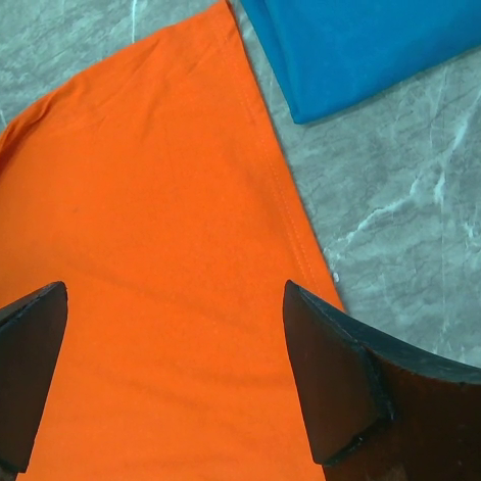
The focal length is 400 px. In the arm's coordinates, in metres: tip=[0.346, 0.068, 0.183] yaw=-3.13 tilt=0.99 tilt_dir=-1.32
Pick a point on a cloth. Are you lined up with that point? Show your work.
Cloth: at (139, 188)
Where the gripper would land, going straight down: (259, 281)
Error right in the picture ≈ -0.102 m
Error up in the picture ≈ 0.079 m
Picture right, in the arm's axes = (cos(yaw), sin(yaw)) = (cos(-3.13), sin(-3.13)) = (-1.000, -0.012)
Picture up, in the arm's axes = (-sin(yaw), cos(yaw)) = (0.012, -1.000)
Move = error right × picture right + error up × picture up = -0.102 × (-1.000, -0.012) + 0.079 × (0.012, -1.000) = (0.103, -0.078) m
Target = tip + move = (0.346, 0.068) + (0.103, -0.078) = (0.449, -0.010) m
Length of the move = √(0.103² + (-0.078)²) = 0.129 m
Lined up (within 0.02 m)? 0.129 ≥ 0.02, so no
